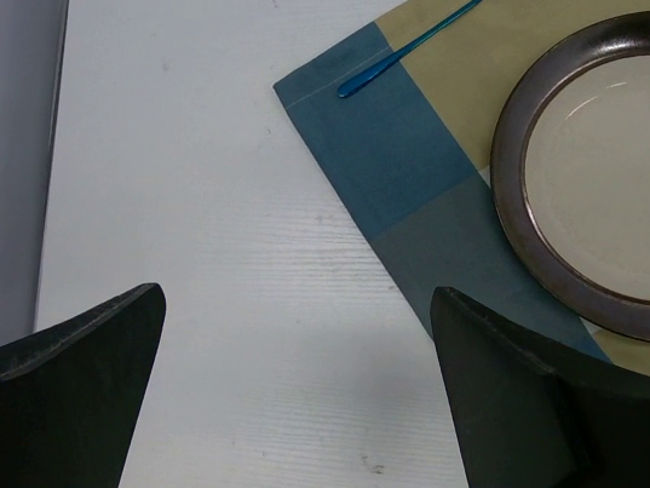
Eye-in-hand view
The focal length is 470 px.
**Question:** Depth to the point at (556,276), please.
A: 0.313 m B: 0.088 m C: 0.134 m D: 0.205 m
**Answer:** A

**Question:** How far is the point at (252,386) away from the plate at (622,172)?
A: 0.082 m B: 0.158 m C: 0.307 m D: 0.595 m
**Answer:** C

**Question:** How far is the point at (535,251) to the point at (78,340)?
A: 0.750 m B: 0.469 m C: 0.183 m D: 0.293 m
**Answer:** D

